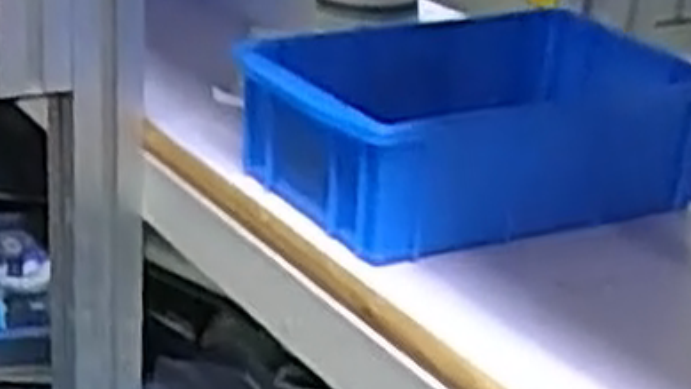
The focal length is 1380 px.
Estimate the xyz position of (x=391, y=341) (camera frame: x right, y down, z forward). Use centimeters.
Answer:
(1.7, 5.6, 53.2)

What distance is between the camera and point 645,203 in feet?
2.051

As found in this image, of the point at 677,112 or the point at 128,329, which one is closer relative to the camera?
the point at 677,112

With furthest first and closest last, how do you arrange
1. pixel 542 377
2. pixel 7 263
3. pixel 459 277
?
pixel 7 263 → pixel 459 277 → pixel 542 377

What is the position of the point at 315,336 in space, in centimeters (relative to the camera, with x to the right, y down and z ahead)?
(-1.3, 5.9, 57.4)

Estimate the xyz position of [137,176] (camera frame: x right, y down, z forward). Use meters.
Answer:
(-0.108, -0.009, 0.715)

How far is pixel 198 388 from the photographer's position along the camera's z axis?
0.830 m

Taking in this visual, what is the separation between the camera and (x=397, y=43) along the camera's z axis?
686mm

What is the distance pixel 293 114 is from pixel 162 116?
19.0 centimetres

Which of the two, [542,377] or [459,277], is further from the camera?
[459,277]

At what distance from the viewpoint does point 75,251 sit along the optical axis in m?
0.730

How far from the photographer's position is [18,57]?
75.5 cm

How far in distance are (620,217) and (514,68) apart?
3.94 inches

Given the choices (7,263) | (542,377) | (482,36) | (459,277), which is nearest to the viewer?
(542,377)

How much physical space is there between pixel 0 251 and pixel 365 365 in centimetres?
47.4

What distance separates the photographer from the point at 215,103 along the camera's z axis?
695 millimetres

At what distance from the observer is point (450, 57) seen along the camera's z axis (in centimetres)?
68.9

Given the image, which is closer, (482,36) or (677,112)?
(677,112)

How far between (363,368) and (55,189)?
25.6 cm

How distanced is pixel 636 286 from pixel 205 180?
0.662 ft

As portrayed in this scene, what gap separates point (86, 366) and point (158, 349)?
18.4 centimetres

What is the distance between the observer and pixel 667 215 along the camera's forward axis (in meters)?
0.632

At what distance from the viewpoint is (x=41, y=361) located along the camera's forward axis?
856 millimetres
